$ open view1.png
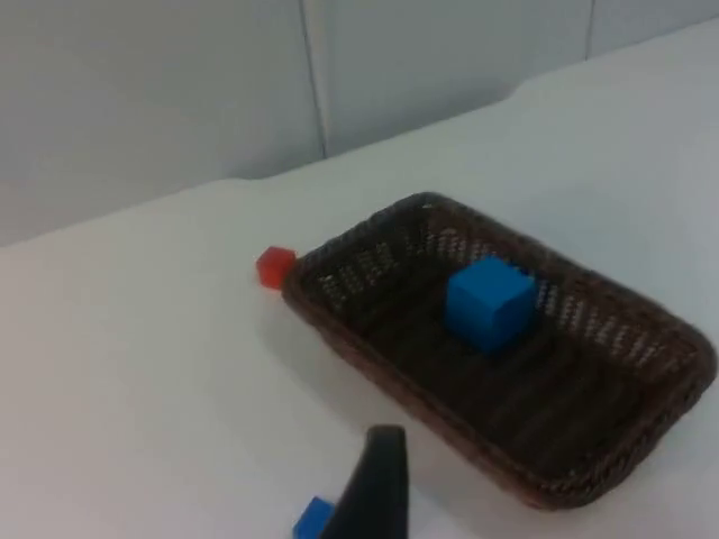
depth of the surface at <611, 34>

95.3 centimeters

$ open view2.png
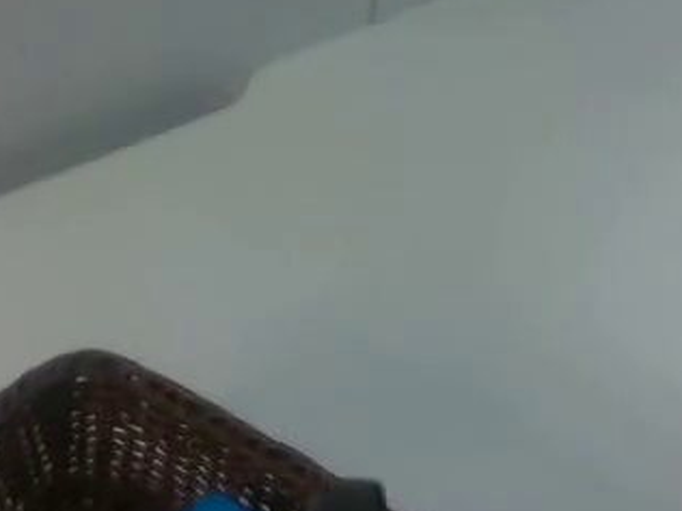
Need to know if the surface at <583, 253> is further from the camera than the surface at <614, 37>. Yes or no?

no

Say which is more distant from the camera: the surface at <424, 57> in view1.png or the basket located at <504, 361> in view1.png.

the surface at <424, 57> in view1.png

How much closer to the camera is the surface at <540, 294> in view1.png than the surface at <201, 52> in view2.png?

31.2 centimeters

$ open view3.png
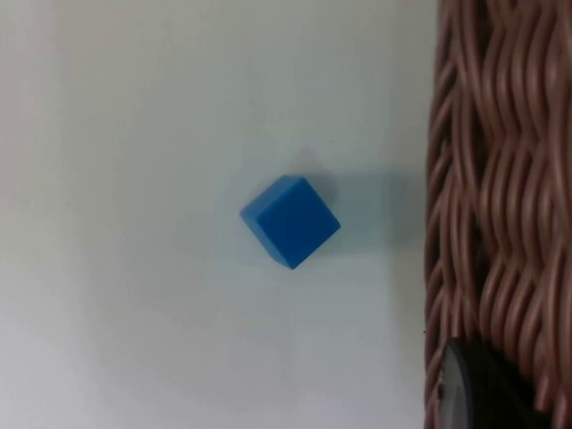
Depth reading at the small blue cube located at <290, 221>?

24.4 centimeters

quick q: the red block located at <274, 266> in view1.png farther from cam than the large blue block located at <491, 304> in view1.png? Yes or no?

yes

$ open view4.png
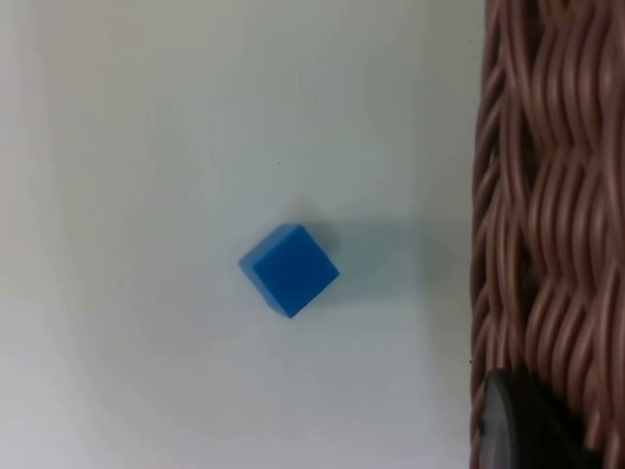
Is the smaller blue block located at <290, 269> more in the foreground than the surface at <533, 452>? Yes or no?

no

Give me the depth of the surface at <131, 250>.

26.5 centimeters

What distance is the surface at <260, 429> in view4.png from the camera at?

28.3 centimeters

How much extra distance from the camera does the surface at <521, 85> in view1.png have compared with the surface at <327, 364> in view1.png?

34.3 centimeters

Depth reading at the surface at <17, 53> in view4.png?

25.1 centimeters

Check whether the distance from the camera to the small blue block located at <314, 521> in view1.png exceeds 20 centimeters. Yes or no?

yes

